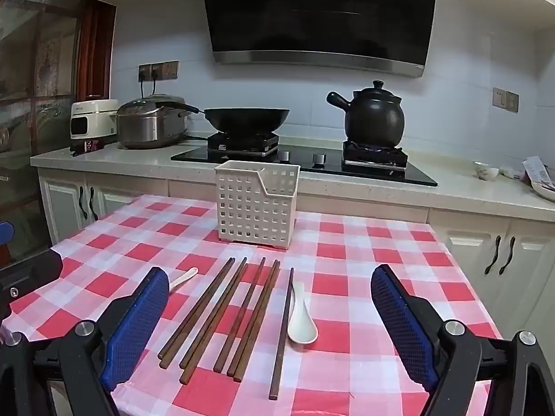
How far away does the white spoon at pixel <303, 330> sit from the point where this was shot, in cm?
31.2cm.
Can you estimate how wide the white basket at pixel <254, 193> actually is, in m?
Best guess: 0.148m.
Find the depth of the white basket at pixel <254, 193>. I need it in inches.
Its depth is about 20.0in.
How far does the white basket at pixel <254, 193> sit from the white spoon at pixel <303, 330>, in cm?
About 26.5cm, straight-line.
